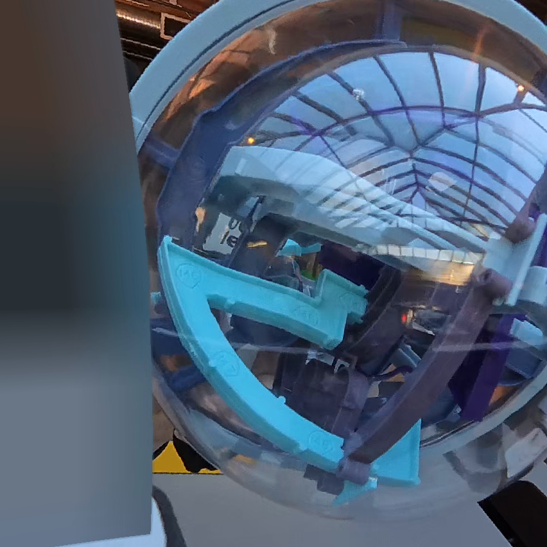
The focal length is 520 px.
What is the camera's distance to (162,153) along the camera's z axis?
13.2cm

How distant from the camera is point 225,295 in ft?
0.40

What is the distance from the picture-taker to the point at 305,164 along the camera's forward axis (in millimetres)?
124

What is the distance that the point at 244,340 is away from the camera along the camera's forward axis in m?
0.12

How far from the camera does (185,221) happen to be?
0.13m

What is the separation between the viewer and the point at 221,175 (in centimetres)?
12.8

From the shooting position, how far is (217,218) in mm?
128

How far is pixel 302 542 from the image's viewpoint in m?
0.51

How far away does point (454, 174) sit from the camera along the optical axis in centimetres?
11.9
